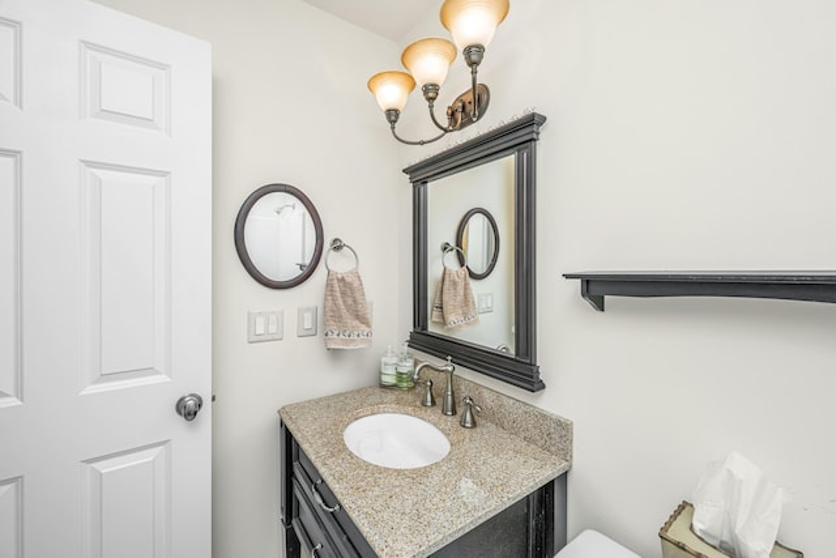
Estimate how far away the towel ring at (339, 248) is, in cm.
153.6
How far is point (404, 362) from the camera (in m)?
1.591
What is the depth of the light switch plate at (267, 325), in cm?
138.0
